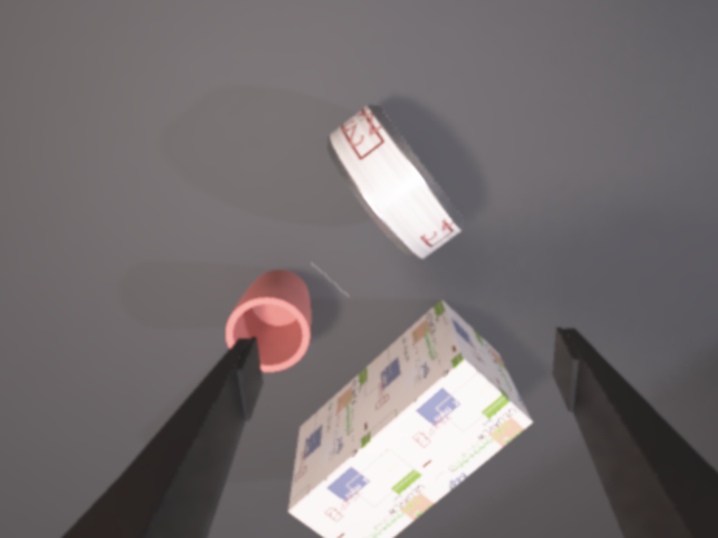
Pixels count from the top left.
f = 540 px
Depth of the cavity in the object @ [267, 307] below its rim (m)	0.045
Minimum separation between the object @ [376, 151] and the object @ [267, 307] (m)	0.070
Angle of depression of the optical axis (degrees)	68
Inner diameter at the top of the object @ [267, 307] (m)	0.039
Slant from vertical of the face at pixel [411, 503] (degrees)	90
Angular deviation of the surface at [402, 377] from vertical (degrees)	0
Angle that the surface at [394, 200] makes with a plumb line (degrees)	86
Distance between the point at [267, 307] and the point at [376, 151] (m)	0.148
